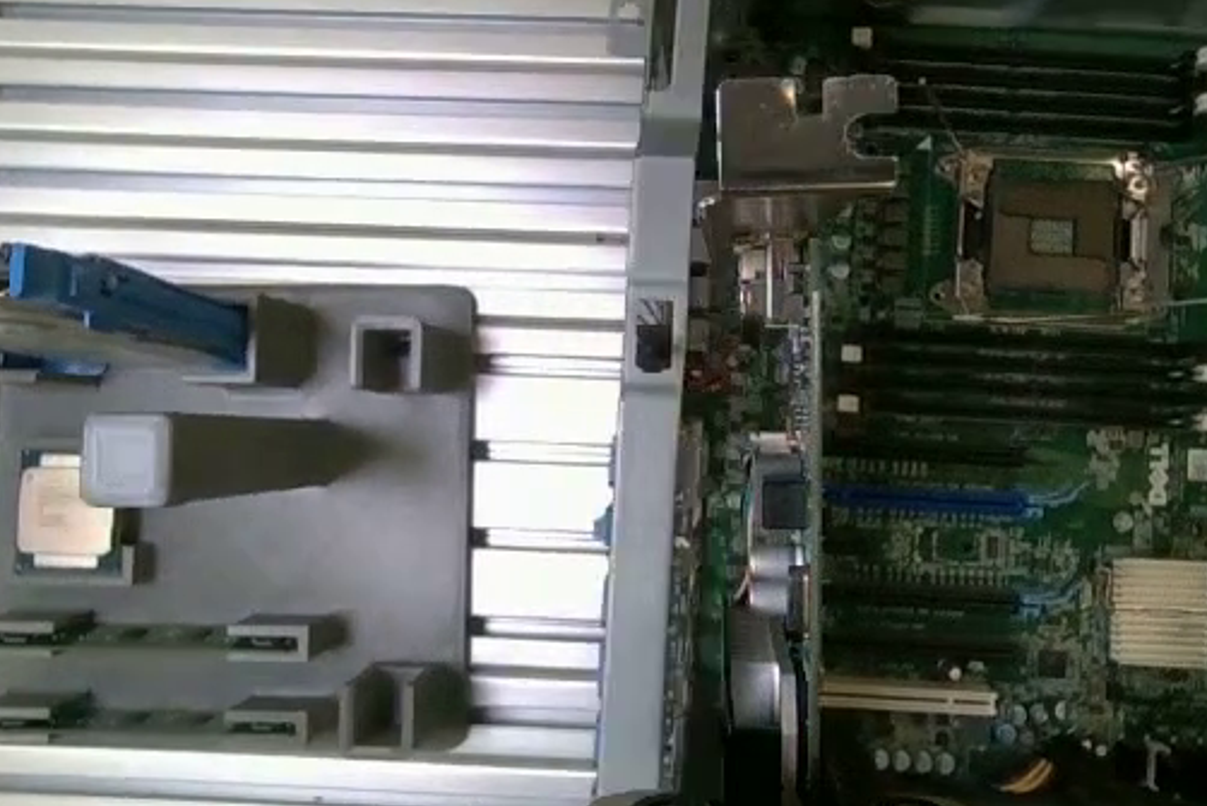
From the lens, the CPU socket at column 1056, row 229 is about 40.8 cm away.
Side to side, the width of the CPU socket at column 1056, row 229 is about 8.6 cm.
